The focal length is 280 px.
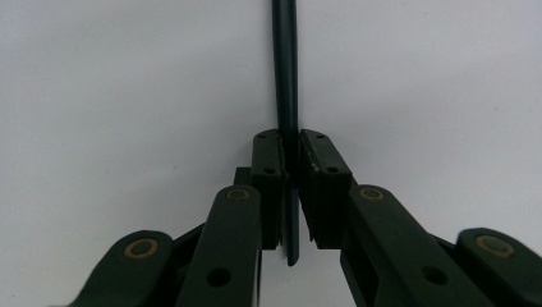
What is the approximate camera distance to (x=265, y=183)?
7.4 cm

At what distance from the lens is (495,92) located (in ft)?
0.349

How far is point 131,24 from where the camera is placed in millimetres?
91

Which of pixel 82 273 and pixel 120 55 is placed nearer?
pixel 120 55

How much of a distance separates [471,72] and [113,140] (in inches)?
5.35

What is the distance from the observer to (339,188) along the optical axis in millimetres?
75

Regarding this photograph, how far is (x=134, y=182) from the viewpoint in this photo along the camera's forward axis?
10.7 centimetres

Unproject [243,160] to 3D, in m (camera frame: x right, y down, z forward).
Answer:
(-0.011, 0.003, 0.108)

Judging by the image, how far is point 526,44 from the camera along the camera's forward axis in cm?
10.2

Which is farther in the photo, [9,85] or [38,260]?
[38,260]

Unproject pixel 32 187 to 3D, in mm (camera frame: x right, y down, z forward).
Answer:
(-91, 13, 105)

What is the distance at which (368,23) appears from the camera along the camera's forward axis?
0.096 metres

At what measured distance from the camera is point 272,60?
0.317 ft

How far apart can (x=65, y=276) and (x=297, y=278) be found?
0.100 meters

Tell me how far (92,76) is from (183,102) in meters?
0.032

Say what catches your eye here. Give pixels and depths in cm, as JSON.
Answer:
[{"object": "thin dark brush", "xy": [285, 96], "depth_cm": 9.6}]
